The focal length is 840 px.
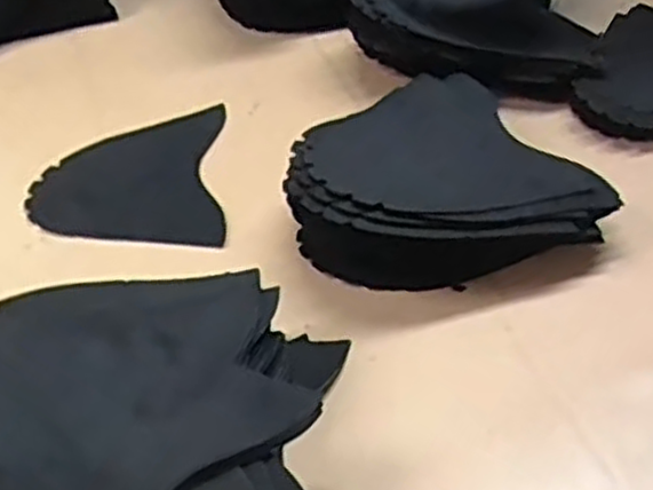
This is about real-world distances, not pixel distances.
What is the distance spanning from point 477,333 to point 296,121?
38.2 cm

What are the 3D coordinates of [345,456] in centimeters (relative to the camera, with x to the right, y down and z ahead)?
(1.7, 16.8, 66.0)

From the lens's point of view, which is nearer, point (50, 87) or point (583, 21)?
point (50, 87)

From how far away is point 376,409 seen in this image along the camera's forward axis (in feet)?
2.270

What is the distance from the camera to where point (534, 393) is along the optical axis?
0.683m

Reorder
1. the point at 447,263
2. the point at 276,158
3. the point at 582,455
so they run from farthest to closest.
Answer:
the point at 276,158 > the point at 447,263 > the point at 582,455

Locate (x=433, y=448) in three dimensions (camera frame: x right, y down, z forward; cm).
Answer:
(8.7, 16.2, 65.7)

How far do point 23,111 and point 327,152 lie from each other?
0.489 meters

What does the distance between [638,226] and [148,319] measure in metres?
0.474

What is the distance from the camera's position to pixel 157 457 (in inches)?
21.57

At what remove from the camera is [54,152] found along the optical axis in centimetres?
102.9

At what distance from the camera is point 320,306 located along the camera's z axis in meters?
0.795

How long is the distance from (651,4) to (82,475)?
98.9cm

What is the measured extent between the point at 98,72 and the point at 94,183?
0.231m

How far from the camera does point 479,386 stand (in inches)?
27.38

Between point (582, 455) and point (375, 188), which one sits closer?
point (582, 455)

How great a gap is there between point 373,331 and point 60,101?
56.2 centimetres

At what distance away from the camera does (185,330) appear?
2.093 ft

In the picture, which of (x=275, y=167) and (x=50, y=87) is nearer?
(x=275, y=167)

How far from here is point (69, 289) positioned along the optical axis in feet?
2.221

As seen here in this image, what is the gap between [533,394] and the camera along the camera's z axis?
0.682 m

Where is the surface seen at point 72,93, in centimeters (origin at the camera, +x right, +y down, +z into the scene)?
(-31.3, -18.8, 111.5)

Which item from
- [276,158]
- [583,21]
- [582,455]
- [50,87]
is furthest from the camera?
[583,21]
